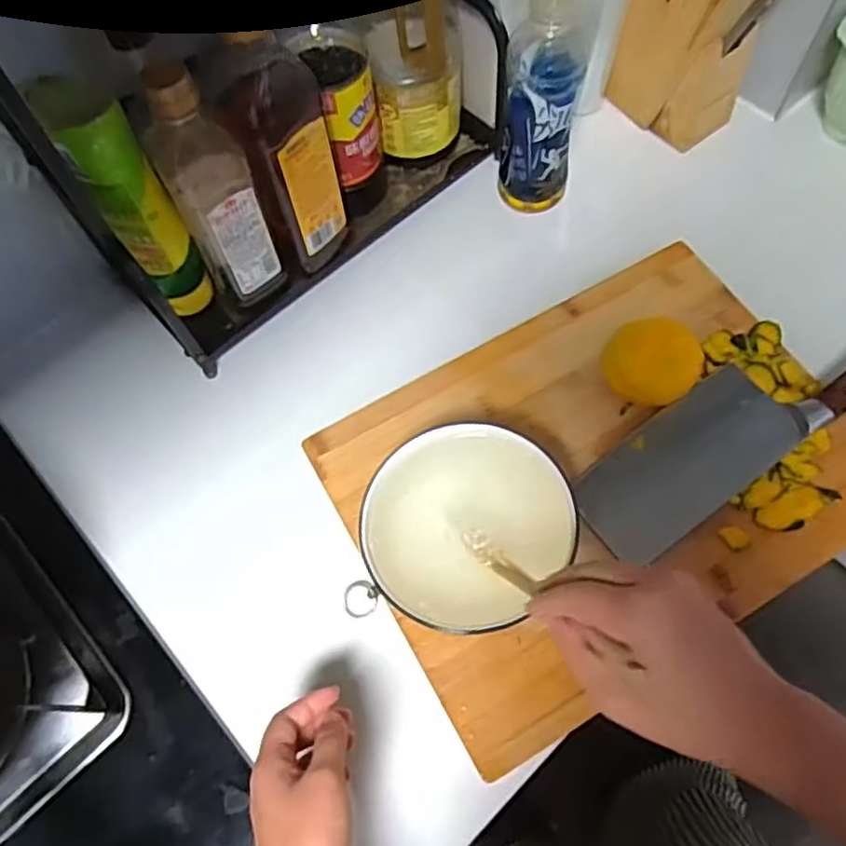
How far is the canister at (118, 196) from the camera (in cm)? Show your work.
Edge pixels: (53, 75), (207, 306)
Actual size ~ 22.7 cm
Size in pixels = sqrt((207 - 53)**2 + (306 - 75)**2) = 278 px
Focal length ~ 690 px
Depth = focal length * actual size / size in pixels = 690 * 22.7 / 278 = 56.3 cm
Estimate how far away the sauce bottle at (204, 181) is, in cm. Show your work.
Edge pixels: (150, 61), (271, 292)
Actual size ~ 21.0 cm
Size in pixels = sqrt((271 - 150)**2 + (292 - 61)**2) = 261 px
Depth = focal length * actual size / size in pixels = 690 * 21.0 / 261 = 55.5 cm
